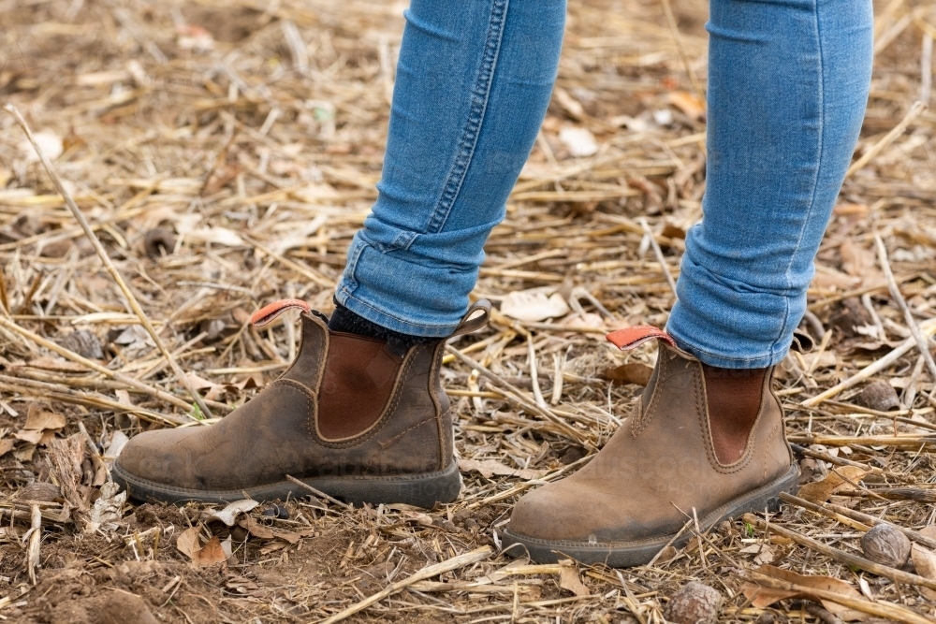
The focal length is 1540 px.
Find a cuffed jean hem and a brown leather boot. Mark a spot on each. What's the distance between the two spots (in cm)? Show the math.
Cuffed jean hem: at (390, 318), depth ≈ 120.5 cm
Brown leather boot: at (317, 429), depth ≈ 126.7 cm
Difference across the image ≈ 11.1 cm
Depth difference = 126.7 - 120.5 = 6.2 cm
Total distance = sqrt(difference across the image^2 + depth difference^2) = sqrt(11.1^2 + 6.2^2) = 12.7 cm
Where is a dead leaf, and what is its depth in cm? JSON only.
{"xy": [809, 582], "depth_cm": 113.2}
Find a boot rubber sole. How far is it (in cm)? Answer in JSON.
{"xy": [329, 486], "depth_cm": 128.3}
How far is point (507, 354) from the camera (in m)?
1.599
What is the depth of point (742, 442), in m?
1.237
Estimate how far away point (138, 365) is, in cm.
154.8
